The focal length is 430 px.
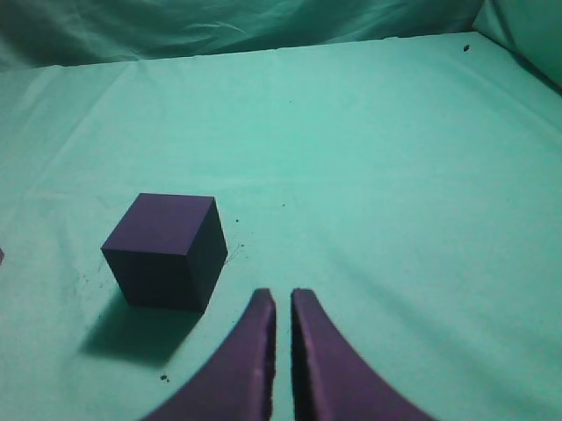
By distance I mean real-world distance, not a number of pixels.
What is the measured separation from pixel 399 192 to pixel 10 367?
0.301 metres

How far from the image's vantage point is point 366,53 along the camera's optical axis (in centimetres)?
59.9

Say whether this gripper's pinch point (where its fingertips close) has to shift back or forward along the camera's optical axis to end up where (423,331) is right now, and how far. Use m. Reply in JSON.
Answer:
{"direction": "forward", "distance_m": 0.135}

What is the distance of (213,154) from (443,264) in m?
0.246

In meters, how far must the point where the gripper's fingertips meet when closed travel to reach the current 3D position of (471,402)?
0.161

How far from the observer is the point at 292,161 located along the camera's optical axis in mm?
411

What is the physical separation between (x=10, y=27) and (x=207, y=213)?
0.635 m

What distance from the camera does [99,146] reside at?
0.477 metres

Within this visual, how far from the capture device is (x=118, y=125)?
512 mm

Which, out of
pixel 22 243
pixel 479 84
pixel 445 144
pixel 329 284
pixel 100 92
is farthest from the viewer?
pixel 100 92

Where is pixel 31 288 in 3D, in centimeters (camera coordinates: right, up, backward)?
(-18.5, -6.9, -31.9)

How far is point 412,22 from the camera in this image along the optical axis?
63.2 cm

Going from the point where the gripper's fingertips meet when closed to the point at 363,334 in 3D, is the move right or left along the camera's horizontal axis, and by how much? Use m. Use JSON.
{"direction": "right", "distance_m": 0.050}

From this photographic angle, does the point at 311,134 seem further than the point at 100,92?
No

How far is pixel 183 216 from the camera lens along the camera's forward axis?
0.279 meters

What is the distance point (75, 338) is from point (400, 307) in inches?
8.21

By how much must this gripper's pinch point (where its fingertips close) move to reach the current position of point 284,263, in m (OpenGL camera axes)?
(0.002, -0.024, -0.189)

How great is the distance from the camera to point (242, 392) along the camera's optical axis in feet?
0.229

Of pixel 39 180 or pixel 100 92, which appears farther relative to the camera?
pixel 100 92

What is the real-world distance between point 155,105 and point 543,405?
0.489m

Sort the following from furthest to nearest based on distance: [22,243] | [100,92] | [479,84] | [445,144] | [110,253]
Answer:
1. [100,92]
2. [479,84]
3. [445,144]
4. [22,243]
5. [110,253]

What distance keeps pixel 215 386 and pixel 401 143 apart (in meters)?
0.376

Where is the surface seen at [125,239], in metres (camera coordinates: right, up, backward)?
(-0.097, -0.027, -0.266)

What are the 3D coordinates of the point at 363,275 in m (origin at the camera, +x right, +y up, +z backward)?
(0.055, -0.055, -0.293)

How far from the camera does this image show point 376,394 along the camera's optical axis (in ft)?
0.228

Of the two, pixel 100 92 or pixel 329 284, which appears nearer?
pixel 329 284

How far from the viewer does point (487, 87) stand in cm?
48.5
